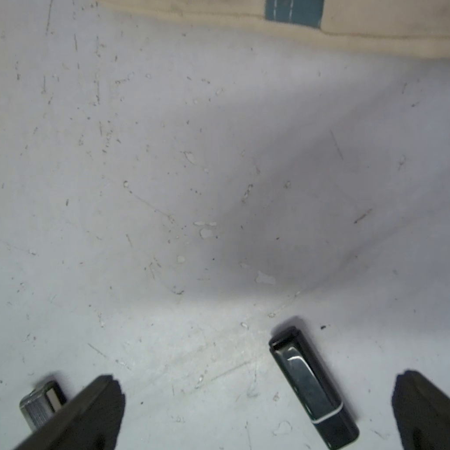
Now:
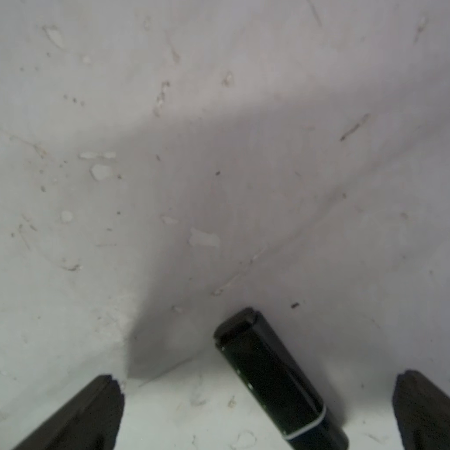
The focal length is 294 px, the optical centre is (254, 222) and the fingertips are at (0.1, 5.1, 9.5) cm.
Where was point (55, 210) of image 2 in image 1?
[174, 255]
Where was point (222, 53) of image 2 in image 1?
[285, 170]
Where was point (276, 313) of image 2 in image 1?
[310, 331]
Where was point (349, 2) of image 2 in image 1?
[359, 147]
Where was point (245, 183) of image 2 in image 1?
[294, 245]
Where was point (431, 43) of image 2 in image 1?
[408, 171]
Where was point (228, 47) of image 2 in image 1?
[288, 167]
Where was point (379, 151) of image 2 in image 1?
[378, 231]
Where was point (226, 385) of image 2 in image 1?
[273, 382]
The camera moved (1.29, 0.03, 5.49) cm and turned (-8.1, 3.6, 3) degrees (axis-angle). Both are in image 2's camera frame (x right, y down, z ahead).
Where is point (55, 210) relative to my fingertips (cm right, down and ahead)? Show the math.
Same point in image 1: (174, 255)
Lens distortion: small
With the camera's turn undone = (174, 255) rotated by (8.1, -3.6, -3) degrees = (155, 218)
Shift in x = 155 - 55 = 100 px
Pixels from centre = 155 - 254 = -99 px
Depth = (focal length * move right - pixels from centre * move ahead) / shift = (294 * 1.29 - (-99) * 5.49) / 100 = (379.26 - (-543.51)) / 100 = 922.77 / 100 = 9.2 cm
Right of the camera = (x - centre x) * depth / focal length = (55 - 254) * 9.2 / 294 = -6.2 cm
Down from the camera = (y - centre y) * depth / focal length = (210 - 222) * 9.2 / 294 = -0.4 cm
Offset = (right, down, depth) - fingertips = (-6.2, -0.4, 9.2) - (0.1, 5.1, 9.5) = (-6.3, -5.5, -0.3) cm
Would the fingertips close on that exact spot? no
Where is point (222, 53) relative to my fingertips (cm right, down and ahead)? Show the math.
Same point in image 1: (285, 170)
Lens distortion: small
With the camera's turn undone = (285, 170) rotated by (8.1, -3.6, -3) degrees = (263, 125)
Shift in y = 125 - 53 = 72 px
Pixels from centre = 125 - 222 = -97 px
Depth = (focal length * move down - pixels from centre * move ahead) / shift = (294 * 0.03 - (-97) * 5.49) / 72 = (8.82 - (-532.53)) / 72 = 541.35 / 72 = 7.5 cm
Right of the camera: about -0.8 cm
Down from the camera: about -4.0 cm
Offset = (right, down, depth) - fingertips = (-0.8, -4.0, 7.5) - (0.1, 5.1, 9.5) = (-0.9, -9.1, -2.0) cm
Would the fingertips close on that exact spot? no
